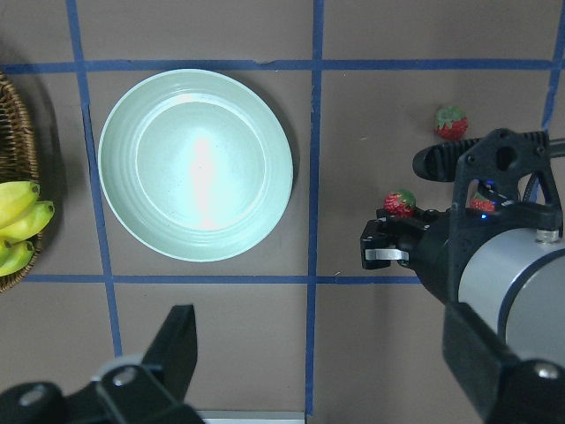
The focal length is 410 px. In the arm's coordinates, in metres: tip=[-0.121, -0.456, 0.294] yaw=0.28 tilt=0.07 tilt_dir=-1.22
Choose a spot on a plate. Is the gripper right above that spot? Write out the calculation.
Plate: pixel (195, 159)
Going straight down, the gripper lands at: (304, 170)
Offset right in the image ≈ -0.115 m
Offset up in the image ≈ 0.015 m
Image right, in the arm's axes = (cos(yaw), sin(yaw)) = (cos(0.28), sin(0.28)) = (0.961, 0.276)
Image up, in the arm's axes = (-sin(yaw), cos(yaw)) = (-0.276, 0.961)
Move = offset right * image right + offset up * image up = -0.115 * (0.961, 0.276) + 0.015 * (-0.276, 0.961) = (-0.115, -0.017) m
New position = tip + move = (-0.121, -0.456) + (-0.115, -0.017) = (-0.236, -0.473) m
Length of the move = sqrt((-0.115)^2 + (-0.017)^2) = 0.116 m
Lined up (within 0.02 m)? 0.116 >= 0.02, so no
